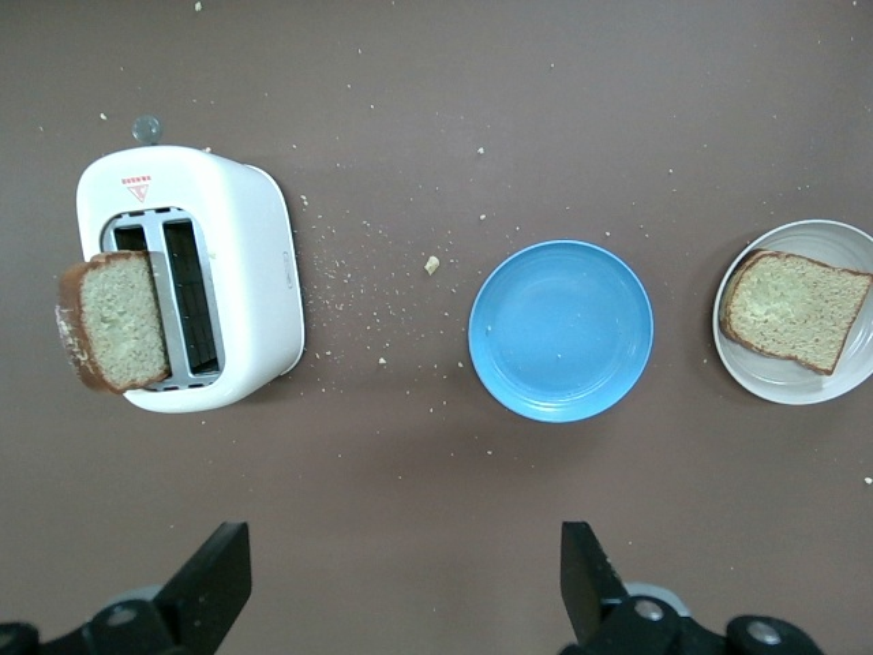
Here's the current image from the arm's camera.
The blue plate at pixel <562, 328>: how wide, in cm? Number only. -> 19.4
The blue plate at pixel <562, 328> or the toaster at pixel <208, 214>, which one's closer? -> toaster
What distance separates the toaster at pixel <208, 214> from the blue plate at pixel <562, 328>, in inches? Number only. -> 14.5
